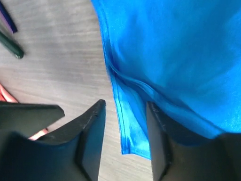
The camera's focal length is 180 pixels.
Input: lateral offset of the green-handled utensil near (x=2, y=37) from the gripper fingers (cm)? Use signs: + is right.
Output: -17.0
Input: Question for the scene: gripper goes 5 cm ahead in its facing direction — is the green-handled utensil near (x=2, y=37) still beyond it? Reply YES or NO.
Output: YES.
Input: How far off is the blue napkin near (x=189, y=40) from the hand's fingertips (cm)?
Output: 6.8
